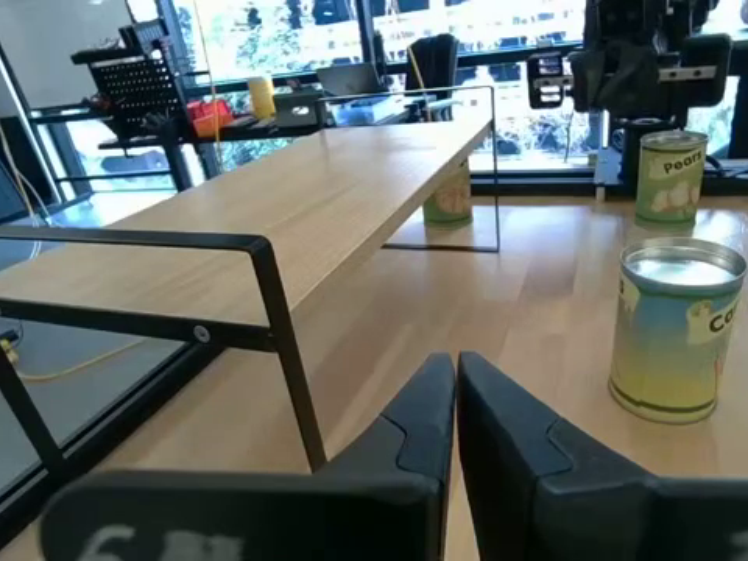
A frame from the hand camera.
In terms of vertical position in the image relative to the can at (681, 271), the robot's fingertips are further down.
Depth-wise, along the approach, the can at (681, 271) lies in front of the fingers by 18.6 centimetres.
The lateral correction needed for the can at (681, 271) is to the right.
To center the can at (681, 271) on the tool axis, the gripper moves 15.4 centimetres right and 3.8 centimetres down.
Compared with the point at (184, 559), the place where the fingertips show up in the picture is higher.
